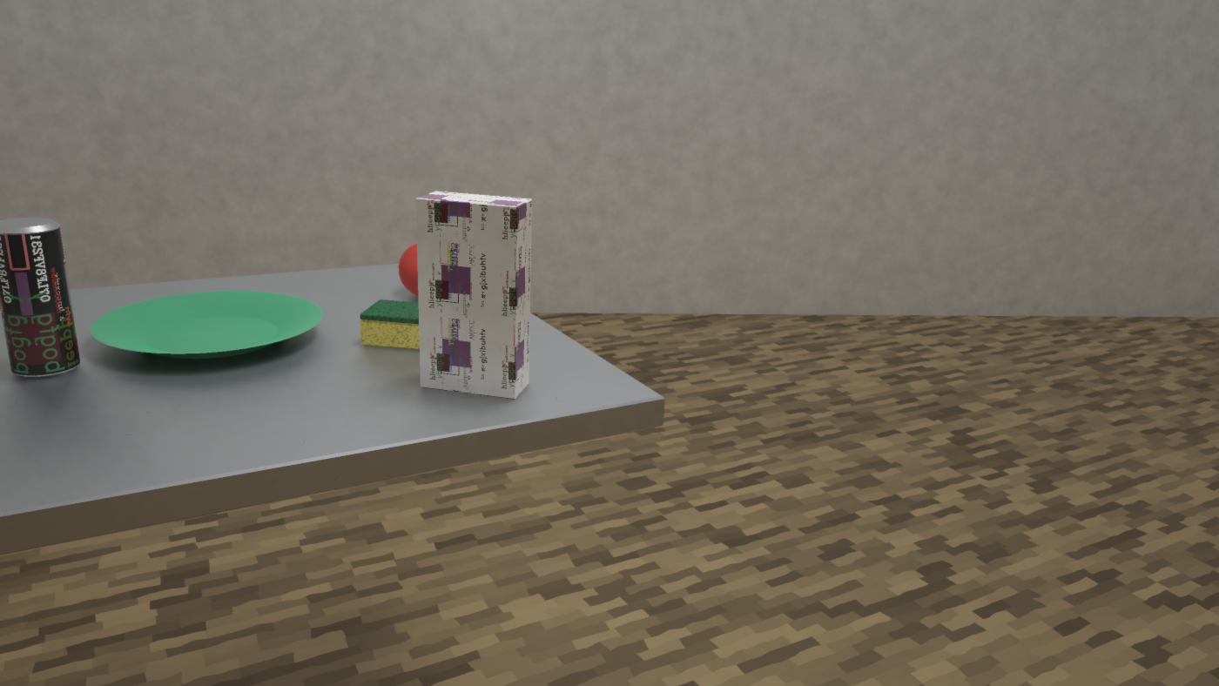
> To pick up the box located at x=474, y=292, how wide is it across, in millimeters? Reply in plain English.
The box located at x=474, y=292: about 97 millimetres.
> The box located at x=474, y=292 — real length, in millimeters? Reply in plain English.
Roughly 175 millimetres.
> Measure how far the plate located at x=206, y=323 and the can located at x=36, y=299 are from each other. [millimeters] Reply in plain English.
About 190 millimetres.
